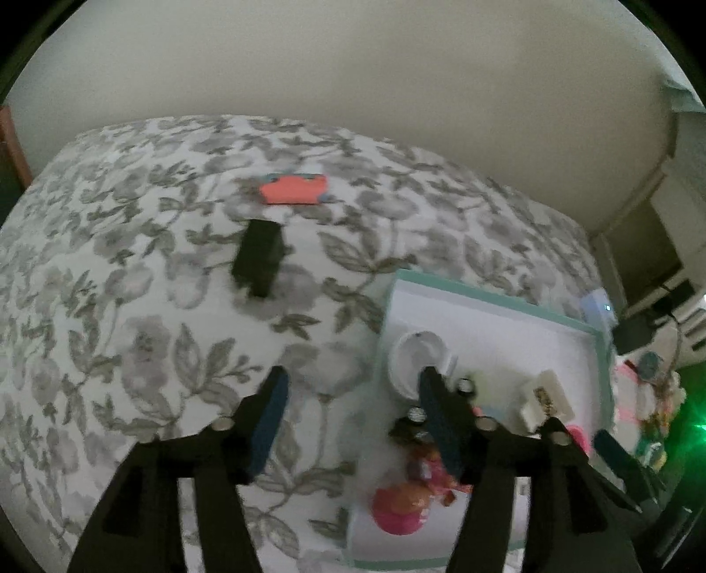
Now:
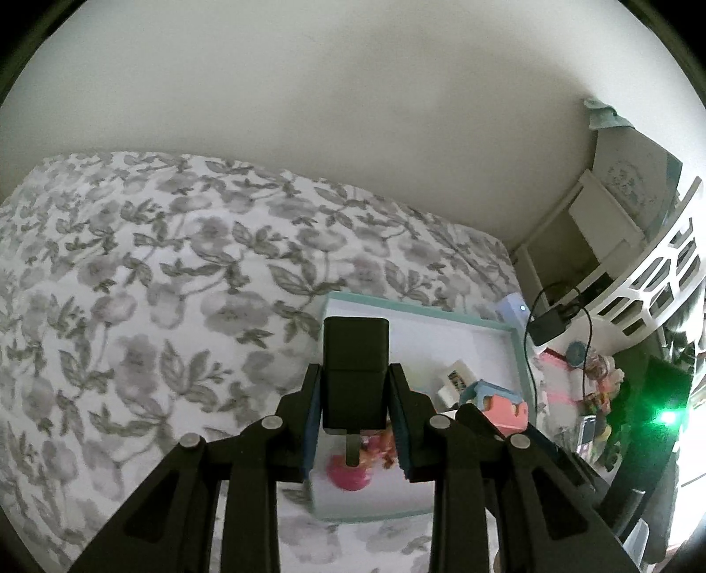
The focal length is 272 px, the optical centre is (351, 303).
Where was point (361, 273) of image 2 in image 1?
[435, 249]
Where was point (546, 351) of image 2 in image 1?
[625, 361]
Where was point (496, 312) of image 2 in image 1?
[580, 310]
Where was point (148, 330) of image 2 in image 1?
[163, 310]
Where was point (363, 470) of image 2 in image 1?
[419, 512]
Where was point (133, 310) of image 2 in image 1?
[149, 285]
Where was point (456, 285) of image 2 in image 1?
[542, 273]
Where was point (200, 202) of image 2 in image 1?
[239, 161]
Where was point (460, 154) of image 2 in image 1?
[541, 121]
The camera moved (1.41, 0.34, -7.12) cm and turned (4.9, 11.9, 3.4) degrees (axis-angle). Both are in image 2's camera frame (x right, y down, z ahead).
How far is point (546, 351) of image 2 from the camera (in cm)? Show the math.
In image 1: (625, 361)
Lens distortion: too large to triangulate
Depth ≈ 41.8 cm
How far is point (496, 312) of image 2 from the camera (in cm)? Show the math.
In image 1: (580, 310)
Lens distortion: too large to triangulate
Depth ≈ 41.4 cm
